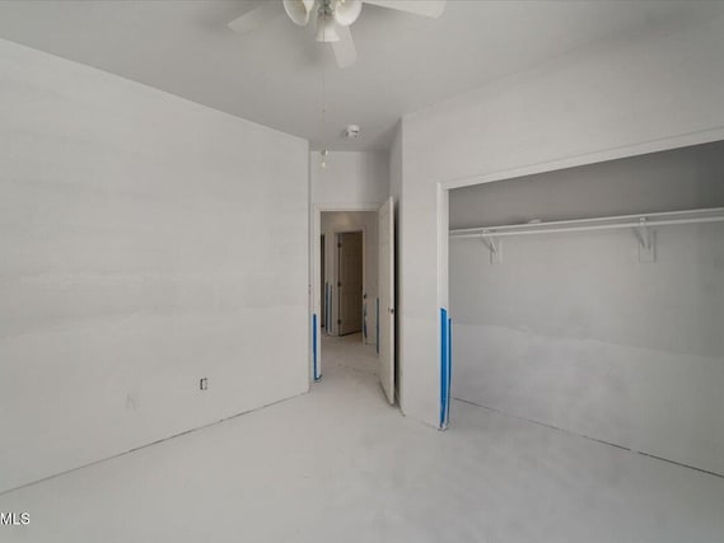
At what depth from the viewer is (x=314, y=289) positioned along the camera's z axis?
3968 mm

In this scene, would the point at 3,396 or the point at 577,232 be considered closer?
the point at 3,396

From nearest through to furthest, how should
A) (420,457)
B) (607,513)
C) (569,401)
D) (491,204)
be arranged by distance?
1. (607,513)
2. (420,457)
3. (569,401)
4. (491,204)

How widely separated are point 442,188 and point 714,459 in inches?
99.8

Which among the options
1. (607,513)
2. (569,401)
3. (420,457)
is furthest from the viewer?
(569,401)

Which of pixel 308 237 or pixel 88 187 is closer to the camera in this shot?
pixel 88 187

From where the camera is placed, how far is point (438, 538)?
1.69 meters

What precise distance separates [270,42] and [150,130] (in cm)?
122

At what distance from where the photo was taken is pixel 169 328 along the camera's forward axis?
2.62 m

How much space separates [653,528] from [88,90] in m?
4.26

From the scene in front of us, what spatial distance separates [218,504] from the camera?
1874mm

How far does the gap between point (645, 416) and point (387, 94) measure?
9.96ft

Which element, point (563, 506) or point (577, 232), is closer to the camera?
point (563, 506)

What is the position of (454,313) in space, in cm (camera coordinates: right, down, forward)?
(95, 44, 356)

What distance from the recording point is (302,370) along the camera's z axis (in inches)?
142

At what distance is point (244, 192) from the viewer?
10.2ft

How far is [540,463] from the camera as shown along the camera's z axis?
2.36 metres

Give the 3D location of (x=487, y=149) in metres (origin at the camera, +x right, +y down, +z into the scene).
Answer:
(0.94, -0.92, 2.59)

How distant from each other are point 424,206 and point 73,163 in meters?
2.60

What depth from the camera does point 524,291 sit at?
313cm

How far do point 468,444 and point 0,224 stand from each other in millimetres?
3453

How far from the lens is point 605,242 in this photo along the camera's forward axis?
269cm

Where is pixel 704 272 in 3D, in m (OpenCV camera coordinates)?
(2.23, 0.01, 2.33)
